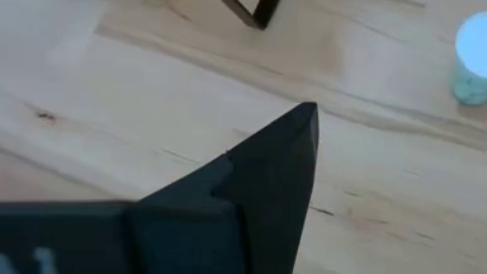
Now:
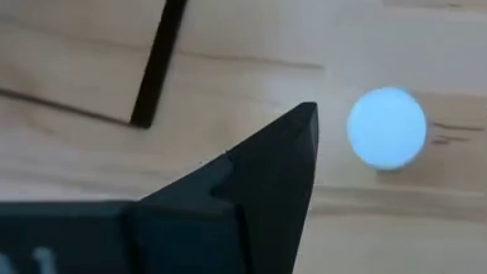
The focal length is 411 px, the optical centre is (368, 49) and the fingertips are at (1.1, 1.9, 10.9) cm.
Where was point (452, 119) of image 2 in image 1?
out of view
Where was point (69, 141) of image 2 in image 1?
[198, 27]
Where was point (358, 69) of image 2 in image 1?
[456, 12]
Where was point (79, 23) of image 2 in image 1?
out of view
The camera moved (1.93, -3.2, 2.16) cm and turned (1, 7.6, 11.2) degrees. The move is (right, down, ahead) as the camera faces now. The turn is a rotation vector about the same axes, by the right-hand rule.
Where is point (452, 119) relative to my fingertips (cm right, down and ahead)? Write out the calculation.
Match in image 1: out of view, so can't triangulate
Estimated depth ≈ 19.6 cm
Right of the camera = (x - centre x) × depth / focal length = (452 - 368) × 19.6 / 411 = 4.0 cm
Down from the camera = (y - centre y) × depth / focal length = (119 - 49) × 19.6 / 411 = 3.3 cm
Offset = (right, down, depth) - fingertips = (4.0, 3.3, 19.6) - (1.1, 1.9, 10.9) = (2.9, 1.4, 8.7) cm
Between the fingers? no
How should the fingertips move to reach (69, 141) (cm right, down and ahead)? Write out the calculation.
Match in image 1: (198, 27)
Lens distortion: small
Corrected for the turn = (198, 27) rotated by (-1, -7.6, -11.2) degrees = (130, 74)
Shift in y = 74 - 141 = -67 px
Pixels from centre = 74 - 49 = 25 px
Depth = (focal length × move down - pixels from centre × move ahead) / shift = (411 × (-3.2) - 25 × 2.16) / (-67) = (-1315.2 - 54) / (-67) = -1369.2 / (-67) = 20.4 cm
Right of the camera ≈ -15.1 cm
Down from the camera ≈ 4.7 cm
Offset = (right, down, depth) - fingertips = (-15.1, 4.7, 20.4) - (1.1, 1.9, 10.9) = (-16.2, 2.8, 9.5) cm
Between the fingers? no
